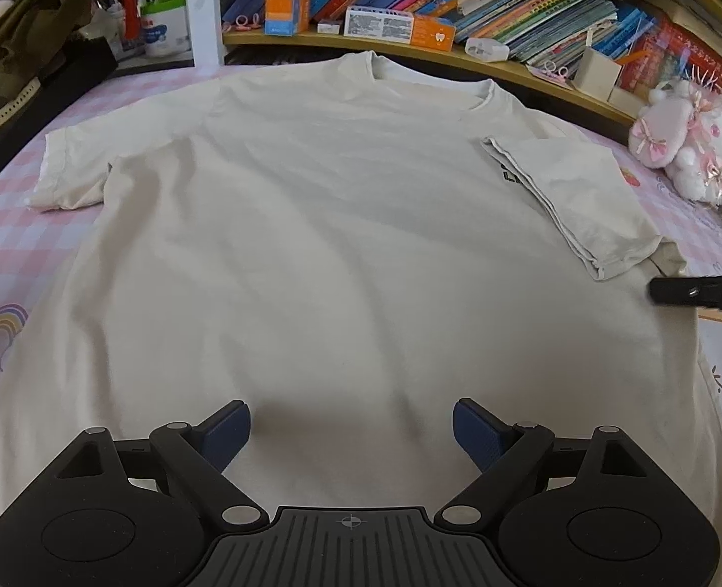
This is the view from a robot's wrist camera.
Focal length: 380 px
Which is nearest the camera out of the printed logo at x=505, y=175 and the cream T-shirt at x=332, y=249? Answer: The cream T-shirt.
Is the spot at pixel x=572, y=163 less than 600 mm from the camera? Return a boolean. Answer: True
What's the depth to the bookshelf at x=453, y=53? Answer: 420 mm.
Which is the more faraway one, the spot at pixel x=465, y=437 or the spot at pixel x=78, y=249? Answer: The spot at pixel x=78, y=249.
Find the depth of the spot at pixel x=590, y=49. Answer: 388 mm.
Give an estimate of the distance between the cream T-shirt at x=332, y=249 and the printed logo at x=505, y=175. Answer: 180 mm.
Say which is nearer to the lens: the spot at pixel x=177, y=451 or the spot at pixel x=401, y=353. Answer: The spot at pixel x=177, y=451.
